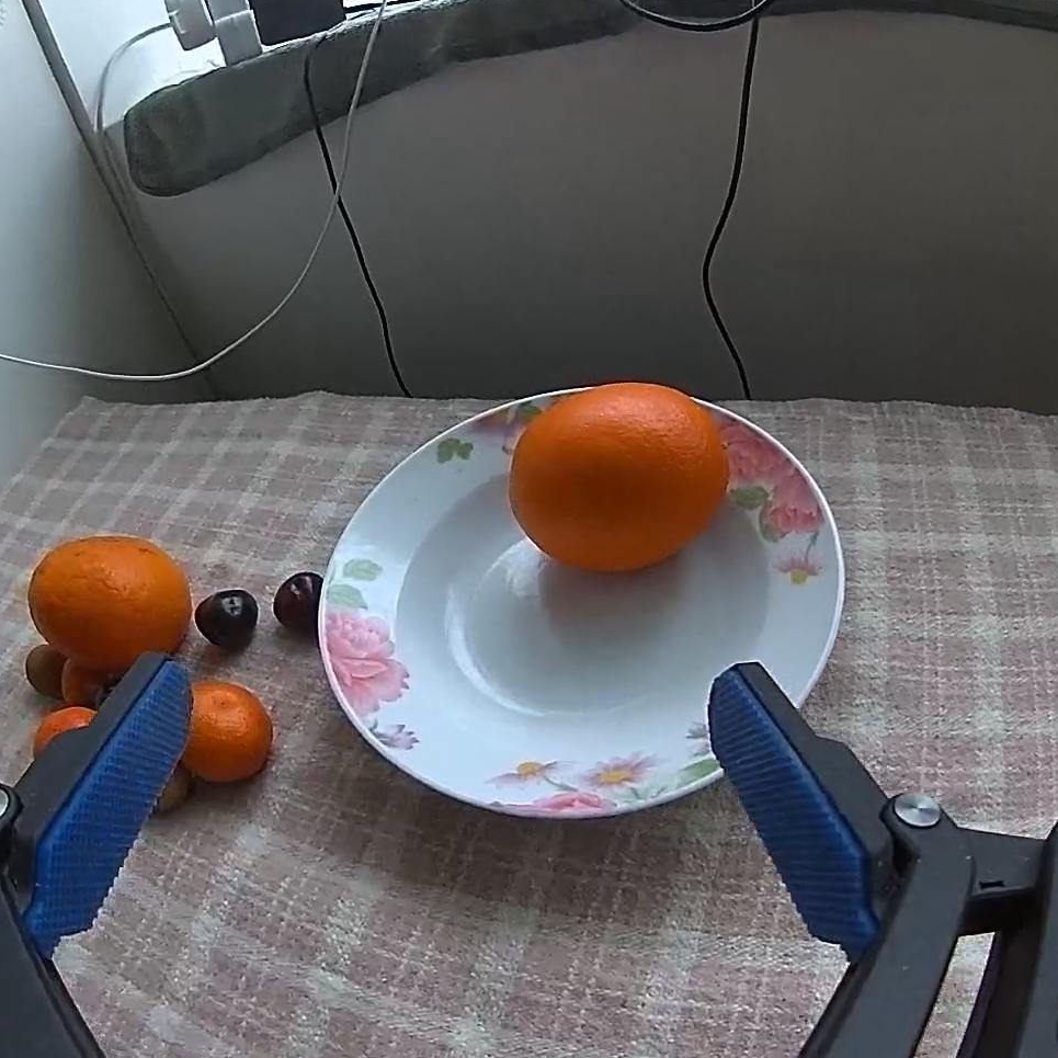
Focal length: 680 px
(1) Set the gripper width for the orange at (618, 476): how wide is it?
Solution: 7 centimeters
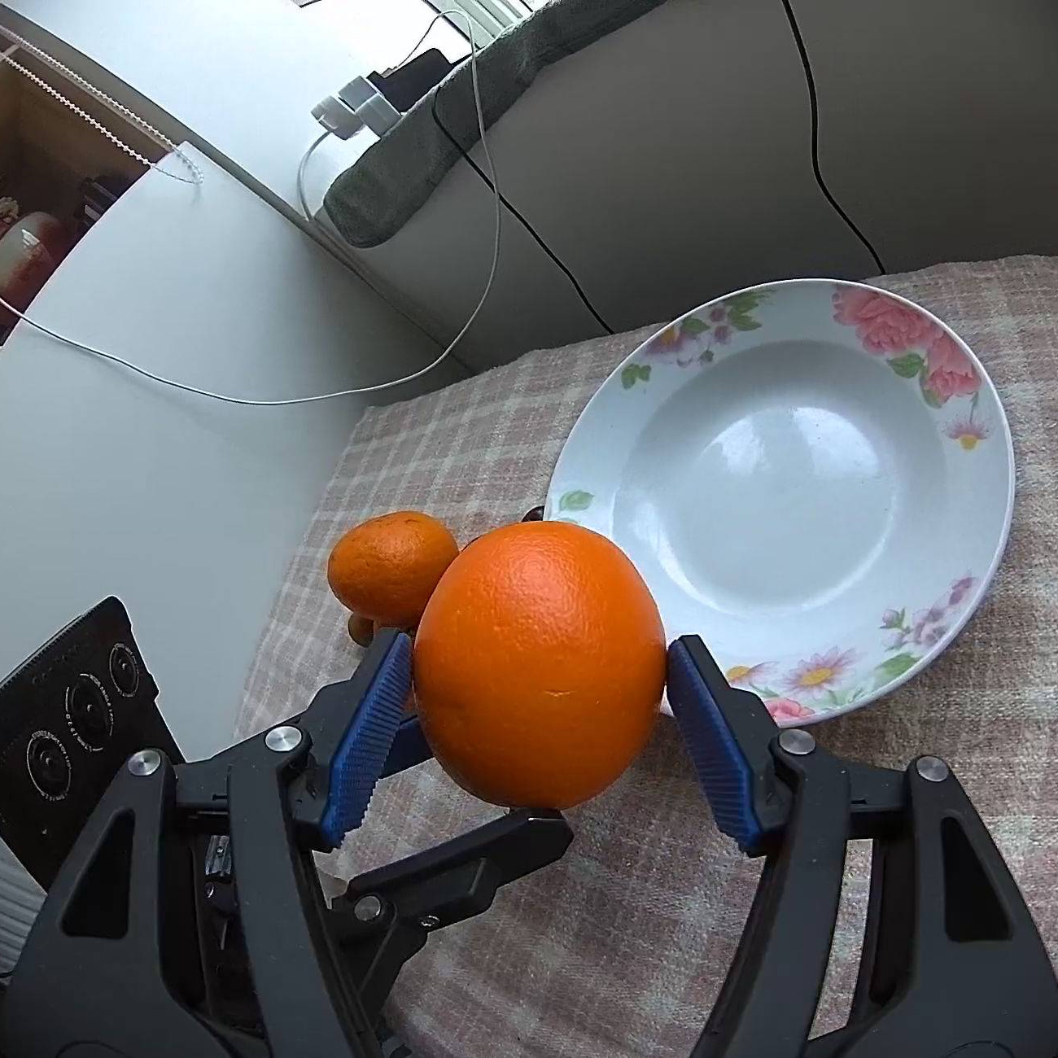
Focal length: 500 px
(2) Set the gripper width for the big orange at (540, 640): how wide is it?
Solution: 6 centimeters
